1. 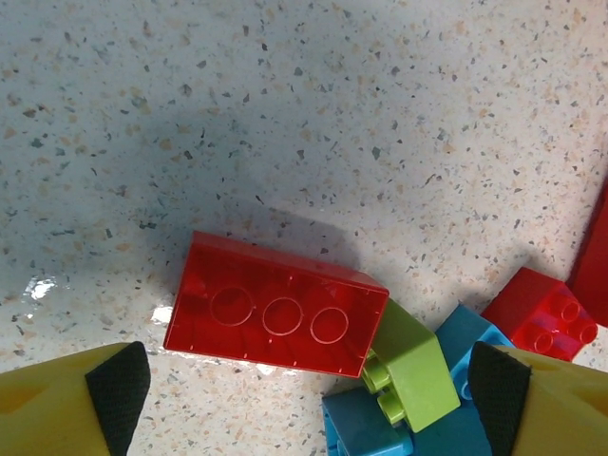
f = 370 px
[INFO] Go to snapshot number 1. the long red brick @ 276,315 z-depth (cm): 11.1
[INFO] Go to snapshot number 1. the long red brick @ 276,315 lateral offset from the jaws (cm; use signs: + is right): -1.0
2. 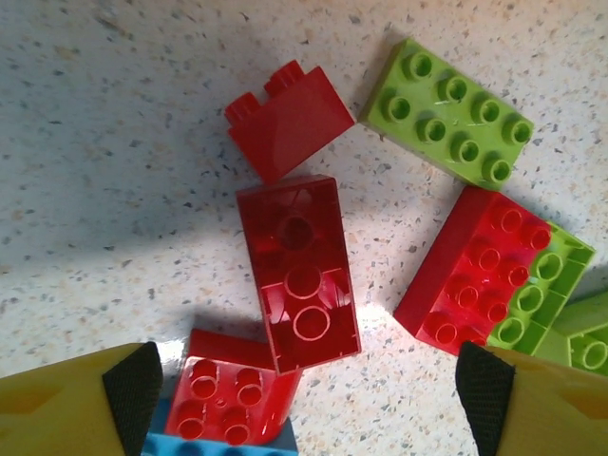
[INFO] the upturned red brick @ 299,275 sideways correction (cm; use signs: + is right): -0.3
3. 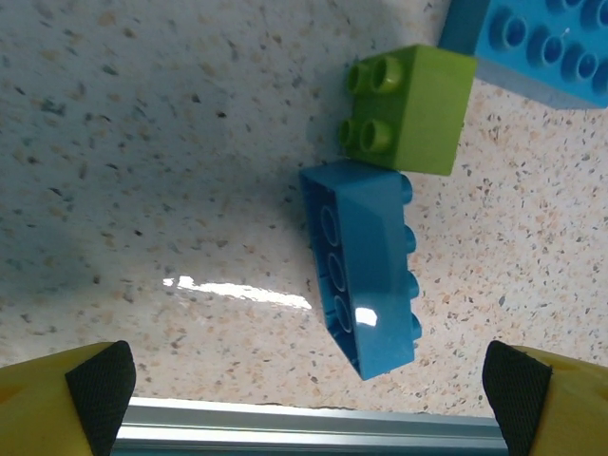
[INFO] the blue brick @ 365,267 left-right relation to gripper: right
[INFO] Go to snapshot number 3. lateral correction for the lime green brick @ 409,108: right
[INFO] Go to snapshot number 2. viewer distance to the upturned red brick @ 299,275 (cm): 12.4
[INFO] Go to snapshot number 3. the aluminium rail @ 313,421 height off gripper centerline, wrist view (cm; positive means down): 7.0
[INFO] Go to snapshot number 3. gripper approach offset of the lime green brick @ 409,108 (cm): 3.1
